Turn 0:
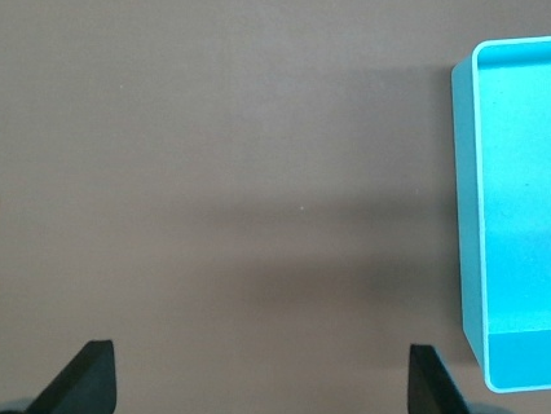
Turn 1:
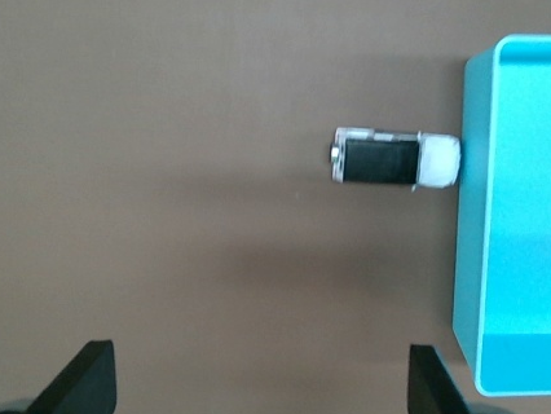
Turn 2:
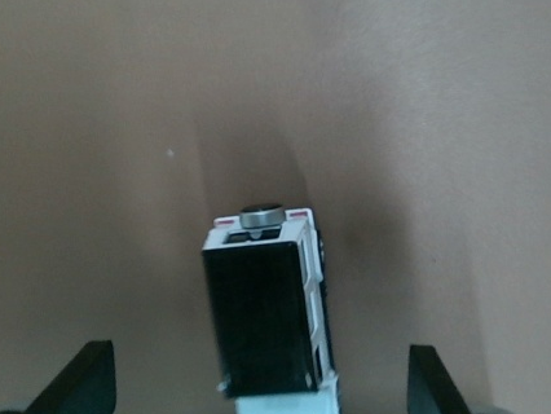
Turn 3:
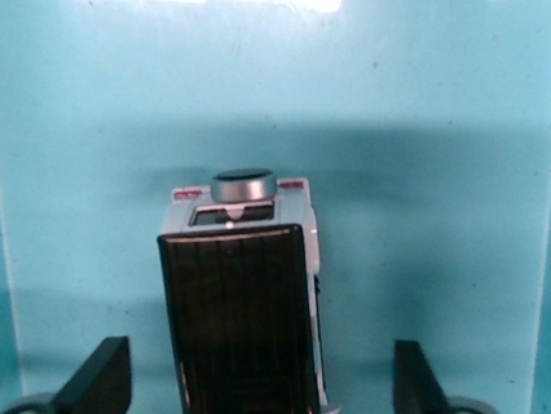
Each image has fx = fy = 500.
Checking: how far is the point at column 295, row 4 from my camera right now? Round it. ~18cm
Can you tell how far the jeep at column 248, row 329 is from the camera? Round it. ~15cm
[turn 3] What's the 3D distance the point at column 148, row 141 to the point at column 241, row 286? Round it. ~8cm
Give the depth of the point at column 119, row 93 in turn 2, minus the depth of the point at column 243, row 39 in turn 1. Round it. -23cm
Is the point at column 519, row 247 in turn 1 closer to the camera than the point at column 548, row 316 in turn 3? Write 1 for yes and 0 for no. 0
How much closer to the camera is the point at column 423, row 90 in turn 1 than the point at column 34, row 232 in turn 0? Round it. 8cm
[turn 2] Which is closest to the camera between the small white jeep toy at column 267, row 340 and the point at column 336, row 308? the small white jeep toy at column 267, row 340
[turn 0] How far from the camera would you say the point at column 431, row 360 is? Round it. ~14cm
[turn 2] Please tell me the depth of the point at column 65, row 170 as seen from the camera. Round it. ~27cm
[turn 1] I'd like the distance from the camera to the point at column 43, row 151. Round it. ~53cm
